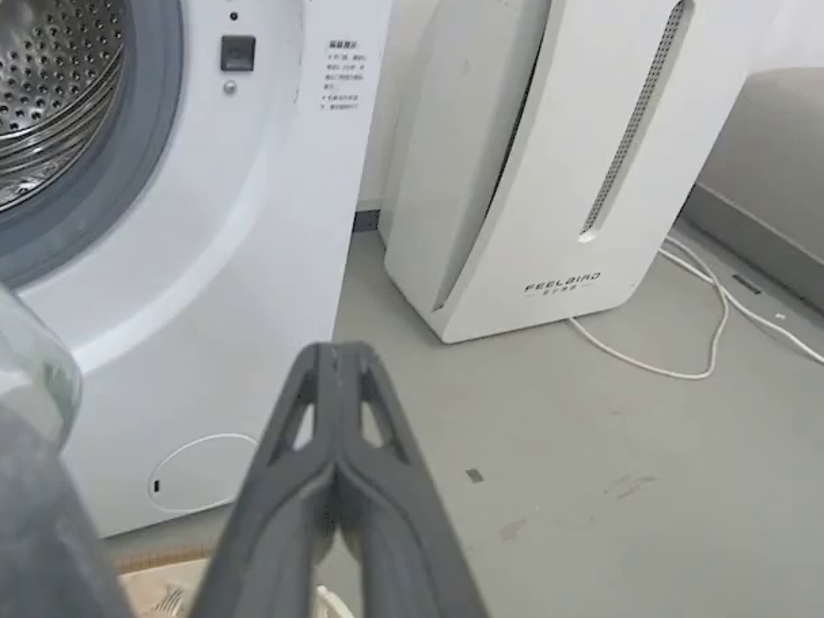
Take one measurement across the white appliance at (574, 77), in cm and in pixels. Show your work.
True size ≈ 40.0 cm
Edge pixels: (427, 36), (723, 119)
Apparent size = √((723 - 427)² + (119 - 36)²) = 307 px
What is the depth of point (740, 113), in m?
1.23
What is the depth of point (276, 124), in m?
0.44
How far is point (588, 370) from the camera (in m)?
0.98
